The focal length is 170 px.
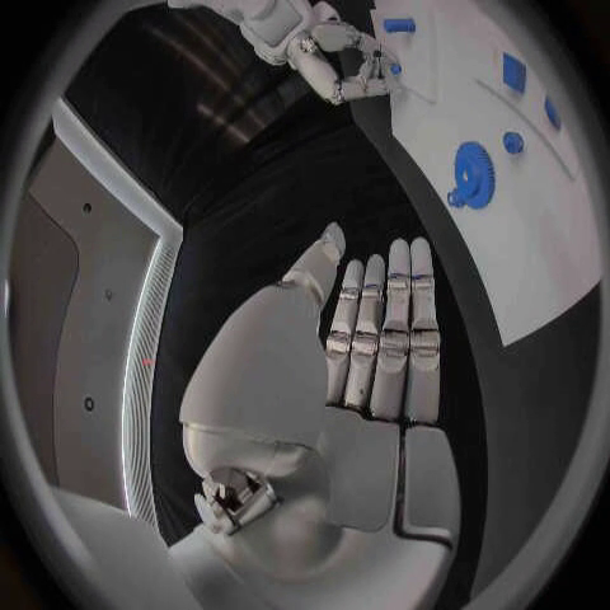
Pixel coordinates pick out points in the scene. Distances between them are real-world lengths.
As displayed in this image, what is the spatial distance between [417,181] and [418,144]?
0.241 feet

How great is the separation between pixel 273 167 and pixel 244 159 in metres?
0.473

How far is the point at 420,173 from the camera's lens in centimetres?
26.0

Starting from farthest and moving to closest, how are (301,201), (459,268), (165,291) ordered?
(165,291)
(301,201)
(459,268)

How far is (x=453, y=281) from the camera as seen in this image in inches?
9.60

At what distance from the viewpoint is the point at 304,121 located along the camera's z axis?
3.679ft

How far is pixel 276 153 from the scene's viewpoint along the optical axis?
1.194 m

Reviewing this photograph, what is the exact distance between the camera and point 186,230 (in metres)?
1.770

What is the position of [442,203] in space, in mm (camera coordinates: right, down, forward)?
(229, -137, 217)

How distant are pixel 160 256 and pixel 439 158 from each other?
218.7cm

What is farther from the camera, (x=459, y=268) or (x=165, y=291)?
(x=165, y=291)

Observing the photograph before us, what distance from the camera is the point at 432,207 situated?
25.5 centimetres

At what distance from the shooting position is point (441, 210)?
22.7cm

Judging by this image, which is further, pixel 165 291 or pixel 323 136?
pixel 165 291

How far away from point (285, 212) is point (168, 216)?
1694 millimetres

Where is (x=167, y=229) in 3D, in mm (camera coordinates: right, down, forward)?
(-1618, -704, 1520)

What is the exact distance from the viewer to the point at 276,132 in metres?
1.215

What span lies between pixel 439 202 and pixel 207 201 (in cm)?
214.0

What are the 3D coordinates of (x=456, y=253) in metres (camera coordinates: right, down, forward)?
(0.246, -0.068, 0.214)

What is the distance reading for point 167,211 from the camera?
5.034 ft

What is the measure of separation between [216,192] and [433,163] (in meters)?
2.017

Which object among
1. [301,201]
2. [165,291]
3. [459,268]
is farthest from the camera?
[165,291]
